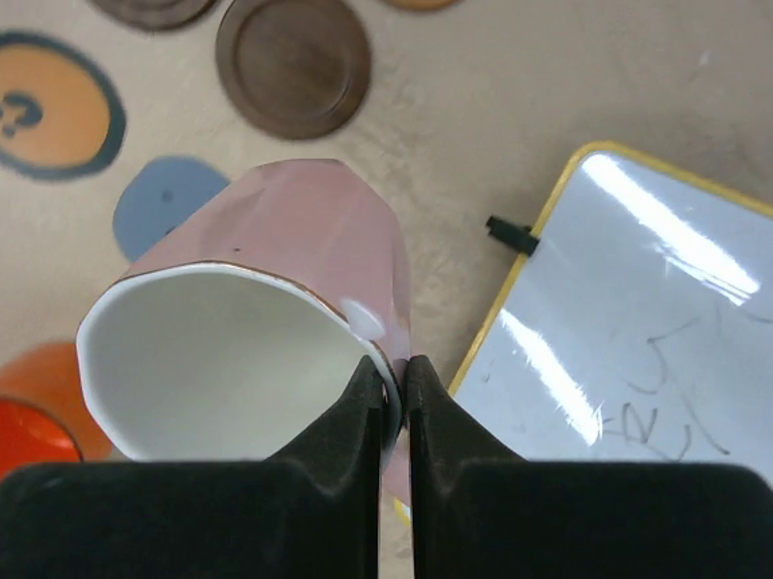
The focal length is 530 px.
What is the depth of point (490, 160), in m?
0.347
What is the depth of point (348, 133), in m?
0.332
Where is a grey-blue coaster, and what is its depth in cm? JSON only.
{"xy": [174, 186], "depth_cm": 33.0}
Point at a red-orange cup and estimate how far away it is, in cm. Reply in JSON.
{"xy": [4, 435], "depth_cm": 33.7}
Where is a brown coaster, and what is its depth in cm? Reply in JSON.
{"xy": [291, 46], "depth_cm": 30.8}
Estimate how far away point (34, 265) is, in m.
0.336
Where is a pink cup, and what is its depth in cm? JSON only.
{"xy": [234, 333], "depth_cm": 17.2}
